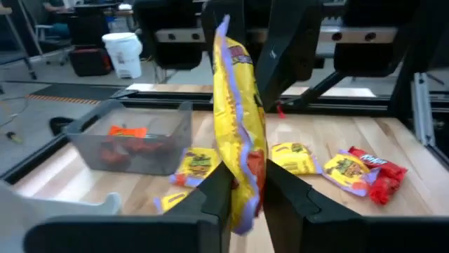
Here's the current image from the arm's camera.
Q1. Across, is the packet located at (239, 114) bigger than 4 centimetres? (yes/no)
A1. no

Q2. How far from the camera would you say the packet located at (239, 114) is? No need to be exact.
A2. About 8 centimetres from the camera.

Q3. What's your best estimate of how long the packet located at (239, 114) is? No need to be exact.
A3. 7 centimetres.

